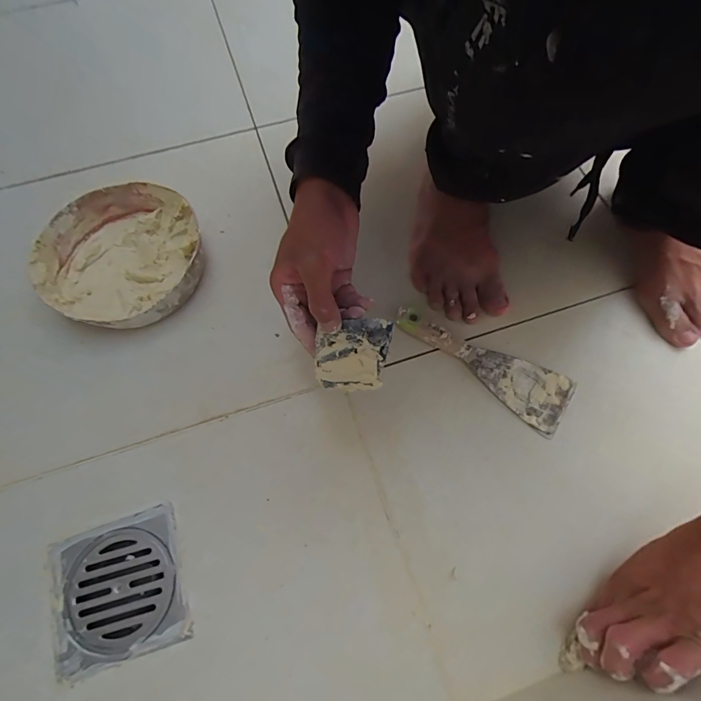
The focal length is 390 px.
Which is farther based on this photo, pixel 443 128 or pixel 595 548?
pixel 443 128

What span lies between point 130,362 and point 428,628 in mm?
404

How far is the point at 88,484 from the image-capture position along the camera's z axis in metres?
0.39

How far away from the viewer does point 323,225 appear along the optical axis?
0.32 m

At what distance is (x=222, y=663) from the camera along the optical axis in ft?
1.12

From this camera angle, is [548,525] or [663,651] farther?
[548,525]

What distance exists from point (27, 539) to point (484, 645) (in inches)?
16.78

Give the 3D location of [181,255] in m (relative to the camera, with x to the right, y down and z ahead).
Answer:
(-0.206, -0.116, 0.479)

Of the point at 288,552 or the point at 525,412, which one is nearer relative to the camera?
the point at 288,552

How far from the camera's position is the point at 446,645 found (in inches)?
13.53

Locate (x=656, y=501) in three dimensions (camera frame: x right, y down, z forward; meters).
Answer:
(0.295, 0.146, 0.379)

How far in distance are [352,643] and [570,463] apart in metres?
0.27

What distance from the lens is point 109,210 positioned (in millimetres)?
499

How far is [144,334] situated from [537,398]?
44.6cm

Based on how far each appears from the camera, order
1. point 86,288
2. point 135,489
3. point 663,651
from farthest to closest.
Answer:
point 86,288
point 135,489
point 663,651

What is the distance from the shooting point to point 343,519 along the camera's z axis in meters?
0.38

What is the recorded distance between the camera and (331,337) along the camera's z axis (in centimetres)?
34.6

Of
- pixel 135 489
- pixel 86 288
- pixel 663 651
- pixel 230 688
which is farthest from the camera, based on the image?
pixel 86 288

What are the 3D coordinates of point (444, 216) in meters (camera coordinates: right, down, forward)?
(0.108, -0.155, 0.454)

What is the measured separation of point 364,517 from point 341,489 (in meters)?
0.03

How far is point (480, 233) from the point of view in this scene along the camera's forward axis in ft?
1.46

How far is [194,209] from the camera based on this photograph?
46.4 centimetres

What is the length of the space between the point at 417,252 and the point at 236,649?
0.43 metres
